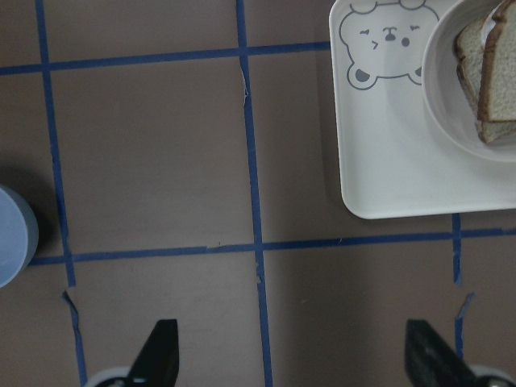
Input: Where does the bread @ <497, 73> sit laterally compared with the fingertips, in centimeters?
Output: right by 22.0
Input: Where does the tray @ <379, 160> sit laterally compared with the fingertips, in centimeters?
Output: right by 13.0
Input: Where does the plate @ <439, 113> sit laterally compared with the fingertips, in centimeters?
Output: right by 19.6
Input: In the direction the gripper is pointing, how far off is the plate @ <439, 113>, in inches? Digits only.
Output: 11.7
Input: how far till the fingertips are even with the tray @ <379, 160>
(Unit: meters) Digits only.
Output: 0.305
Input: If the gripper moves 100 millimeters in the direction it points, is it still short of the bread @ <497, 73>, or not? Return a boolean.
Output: True
